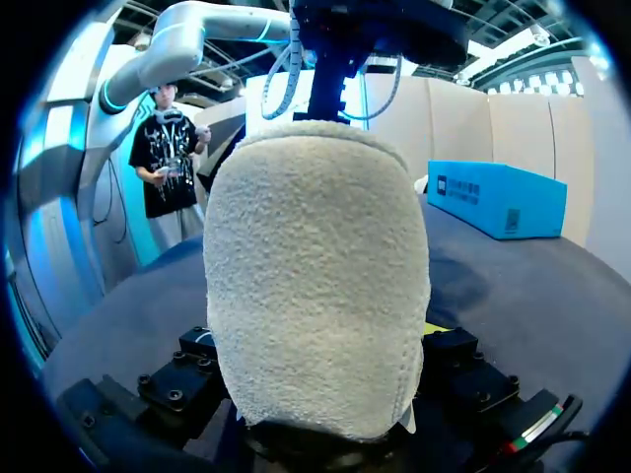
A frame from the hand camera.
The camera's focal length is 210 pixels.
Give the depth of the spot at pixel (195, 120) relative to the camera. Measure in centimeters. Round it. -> 200 cm.
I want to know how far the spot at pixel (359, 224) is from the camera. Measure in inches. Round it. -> 2 in.
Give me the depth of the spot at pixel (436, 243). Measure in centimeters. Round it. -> 30 cm.
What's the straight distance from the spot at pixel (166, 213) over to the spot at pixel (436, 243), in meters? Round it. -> 1.30 m.
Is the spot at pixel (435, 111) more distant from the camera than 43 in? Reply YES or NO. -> YES.
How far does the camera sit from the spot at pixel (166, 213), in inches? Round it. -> 37 in.
